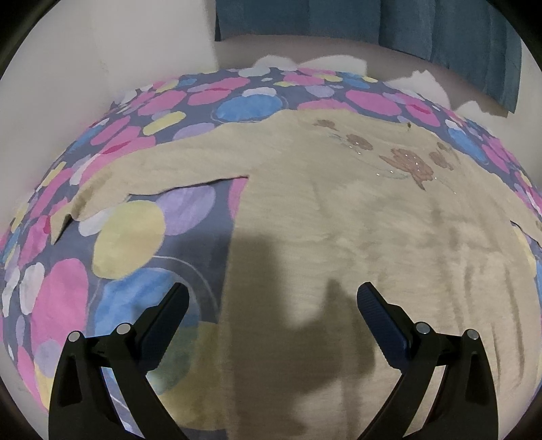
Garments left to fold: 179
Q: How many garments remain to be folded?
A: 179 garments
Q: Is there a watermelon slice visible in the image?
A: No, there is not.
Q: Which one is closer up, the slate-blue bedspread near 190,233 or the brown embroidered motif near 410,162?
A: the slate-blue bedspread
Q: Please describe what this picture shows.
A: A beige long-sleeved garment with brown motifs is spread out on a colourful patterned cloth, with dark gripper fingers visible in the foreground.
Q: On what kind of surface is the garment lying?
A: A cloth with multicoloured spots
